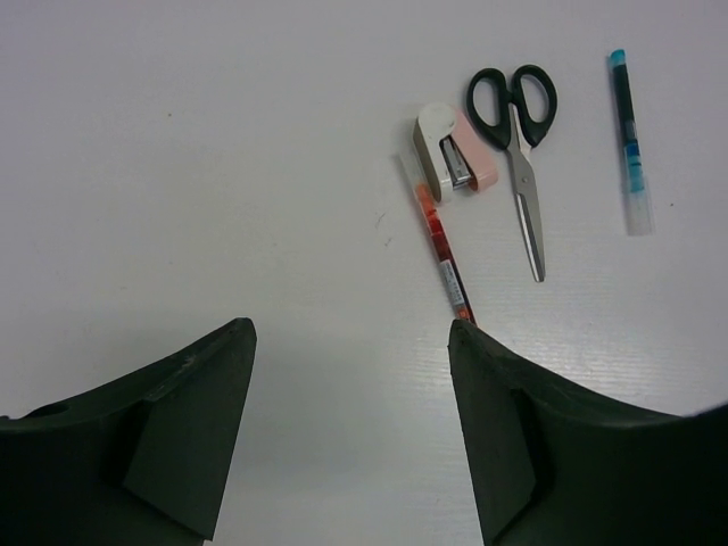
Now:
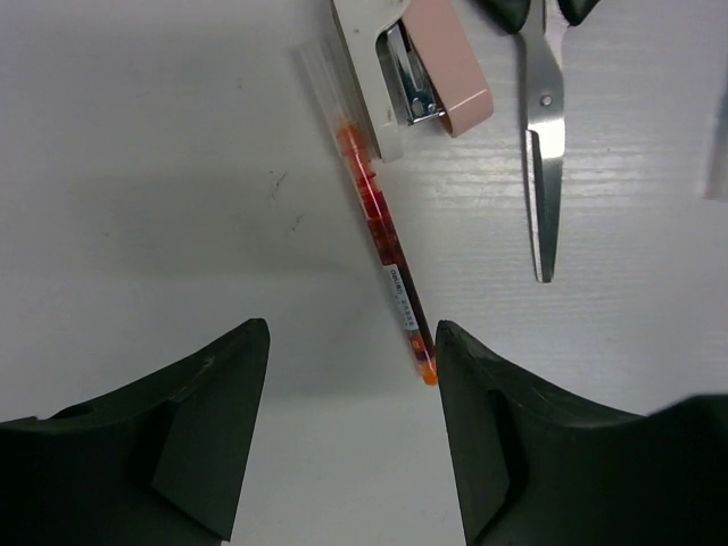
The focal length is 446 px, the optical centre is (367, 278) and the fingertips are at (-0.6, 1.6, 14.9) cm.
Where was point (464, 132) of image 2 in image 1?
[484, 190]
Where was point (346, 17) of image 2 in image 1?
[425, 130]
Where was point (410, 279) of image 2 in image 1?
[457, 271]
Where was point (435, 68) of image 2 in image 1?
[468, 157]
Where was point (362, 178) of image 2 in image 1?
[429, 211]
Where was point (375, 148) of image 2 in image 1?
[436, 197]
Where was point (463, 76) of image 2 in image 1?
[483, 160]
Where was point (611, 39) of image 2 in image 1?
[554, 154]
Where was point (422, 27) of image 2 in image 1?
[461, 138]
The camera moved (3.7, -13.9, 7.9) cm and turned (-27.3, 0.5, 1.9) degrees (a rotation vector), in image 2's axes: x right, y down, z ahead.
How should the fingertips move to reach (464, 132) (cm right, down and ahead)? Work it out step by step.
Same point in image 1: (484, 190)
Lens distortion: small
Without the rotation = (484, 190) rotated by (27.3, -0.5, -1.9) degrees = (501, -81)
Disparity in y = -81 - 132 = -213 px
Pixels from centre = -81 - 278 = -359 px
Depth = (focal length * move down - pixels from centre * move ahead) / disparity = (446 * (-13.9) - (-359) * 7.9) / (-213) = (-6199.4 - (-2836.1)) / (-213) = -3363.3 / (-213) = 15.8 cm
Right of the camera = (x - centre x) * depth / focal length = (464 - 367) * 15.8 / 446 = 3.4 cm
Down from the camera = (y - centre y) * depth / focal length = (132 - 278) * 15.8 / 446 = -5.2 cm
From the fingertips = (right, down, depth) - fingertips = (3.4, -5.2, 15.8) - (-0.6, 1.6, 14.9) = (4.0, -6.8, 0.9) cm
Between the fingers? no
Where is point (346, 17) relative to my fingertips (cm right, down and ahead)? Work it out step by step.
Same point in image 1: (425, 130)
Lens distortion: small
Without the rotation = (425, 130) rotated by (27.3, -0.5, -1.9) degrees = (430, -181)
Disparity in y = -181 - 17 = -198 px
Pixels from centre = -181 - 278 = -459 px
Depth = (focal length * move down - pixels from centre * move ahead) / disparity = (446 * (-13.9) - (-459) * 7.9) / (-198) = (-6199.4 - (-3626.1)) / (-198) = -2573.3 / (-198) = 13.0 cm
Right of the camera = (x - centre x) * depth / focal length = (346 - 367) * 13.0 / 446 = -0.6 cm
Down from the camera = (y - centre y) * depth / focal length = (17 - 278) * 13.0 / 446 = -7.6 cm
From the fingertips = (right, down, depth) - fingertips = (-0.6, -7.6, 13.0) - (-0.6, 1.6, 14.9) = (0.0, -9.2, -1.9) cm
Between the fingers? no
